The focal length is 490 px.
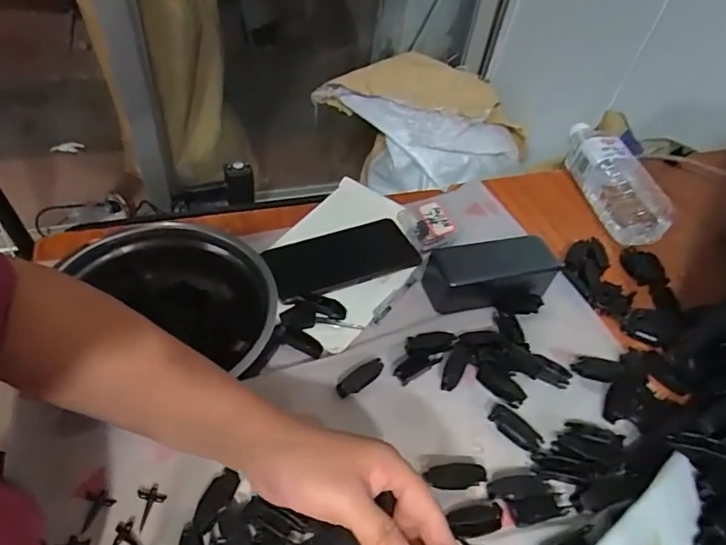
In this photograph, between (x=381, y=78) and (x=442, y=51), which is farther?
(x=442, y=51)

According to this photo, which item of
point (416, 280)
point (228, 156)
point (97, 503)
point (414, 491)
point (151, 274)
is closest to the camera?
point (414, 491)

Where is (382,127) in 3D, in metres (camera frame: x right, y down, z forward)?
(0.041, -0.313, 1.105)

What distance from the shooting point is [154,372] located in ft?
0.911

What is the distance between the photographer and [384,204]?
59.0 centimetres

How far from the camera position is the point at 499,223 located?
1.995ft

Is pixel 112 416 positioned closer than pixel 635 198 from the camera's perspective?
Yes

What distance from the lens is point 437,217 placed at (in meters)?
0.556

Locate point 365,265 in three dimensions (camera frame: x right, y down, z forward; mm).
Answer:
(2, -6, 523)

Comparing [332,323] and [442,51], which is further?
[442,51]

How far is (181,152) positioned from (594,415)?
1.141 m

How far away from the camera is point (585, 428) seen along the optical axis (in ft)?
1.389

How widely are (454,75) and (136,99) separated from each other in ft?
2.447

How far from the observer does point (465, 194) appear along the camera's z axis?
61.9 cm

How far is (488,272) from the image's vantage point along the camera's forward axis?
497 millimetres

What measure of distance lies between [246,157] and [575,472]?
1224mm

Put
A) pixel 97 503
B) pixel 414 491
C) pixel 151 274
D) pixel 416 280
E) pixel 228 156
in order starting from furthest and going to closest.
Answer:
pixel 228 156, pixel 416 280, pixel 151 274, pixel 97 503, pixel 414 491

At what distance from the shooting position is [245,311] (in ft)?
1.571

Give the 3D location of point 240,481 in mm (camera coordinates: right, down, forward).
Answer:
(-97, 166, 368)

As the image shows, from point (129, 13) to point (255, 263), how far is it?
0.842 m

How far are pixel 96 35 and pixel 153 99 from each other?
16.8 centimetres

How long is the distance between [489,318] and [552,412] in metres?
0.110

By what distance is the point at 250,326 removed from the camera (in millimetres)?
474
